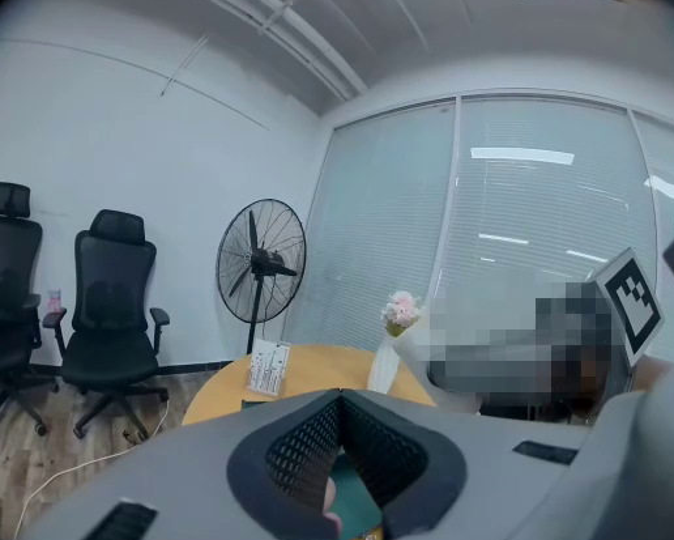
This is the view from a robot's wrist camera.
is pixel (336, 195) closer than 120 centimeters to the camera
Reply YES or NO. NO
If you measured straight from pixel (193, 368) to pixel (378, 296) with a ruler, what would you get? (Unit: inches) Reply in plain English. Going straight from pixel (193, 368) to pixel (378, 296) covers 63.9 inches.
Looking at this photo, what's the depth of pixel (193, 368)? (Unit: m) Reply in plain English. Along the camera's viewing axis, pixel (193, 368) is 1.353 meters out.
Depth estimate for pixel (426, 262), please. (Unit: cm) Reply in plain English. In camera coordinates, pixel (426, 262) has a depth of 99.5 centimeters.
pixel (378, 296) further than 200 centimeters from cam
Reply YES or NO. NO
